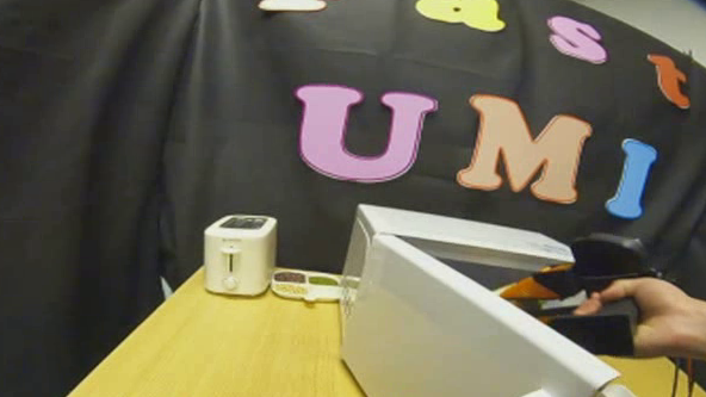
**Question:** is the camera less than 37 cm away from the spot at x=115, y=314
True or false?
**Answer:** false

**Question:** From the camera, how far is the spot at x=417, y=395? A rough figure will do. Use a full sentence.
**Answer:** The range from the camera to the spot at x=417, y=395 is 32 cm.

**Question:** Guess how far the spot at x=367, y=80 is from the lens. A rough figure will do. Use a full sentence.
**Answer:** Along the camera's viewing axis, the spot at x=367, y=80 is 82 cm out.

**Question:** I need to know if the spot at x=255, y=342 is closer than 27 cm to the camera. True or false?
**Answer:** false

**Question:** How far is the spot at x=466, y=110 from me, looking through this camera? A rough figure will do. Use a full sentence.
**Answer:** The range from the camera to the spot at x=466, y=110 is 84 cm.

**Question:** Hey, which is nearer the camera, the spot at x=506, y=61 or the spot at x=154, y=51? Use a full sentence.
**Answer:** In the depth comparison of the spot at x=506, y=61 and the spot at x=154, y=51, the closer one is the spot at x=154, y=51.

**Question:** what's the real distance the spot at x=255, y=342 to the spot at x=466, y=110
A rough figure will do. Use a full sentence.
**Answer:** A string stretched from the spot at x=255, y=342 to the spot at x=466, y=110 would measure 71 cm.

